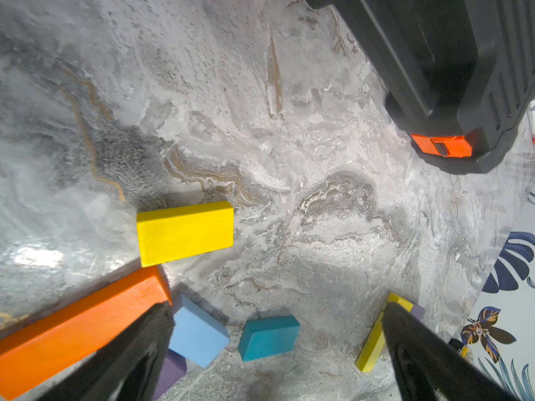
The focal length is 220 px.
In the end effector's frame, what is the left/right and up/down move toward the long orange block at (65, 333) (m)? 0.122 left and 0.039 down
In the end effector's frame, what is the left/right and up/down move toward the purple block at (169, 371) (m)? 0.081 left and 0.101 down
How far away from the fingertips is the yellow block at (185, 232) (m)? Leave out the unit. 0.083
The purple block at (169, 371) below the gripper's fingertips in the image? yes
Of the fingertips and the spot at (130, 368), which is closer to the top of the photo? the fingertips
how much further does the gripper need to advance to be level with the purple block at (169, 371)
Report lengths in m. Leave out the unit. 0.030
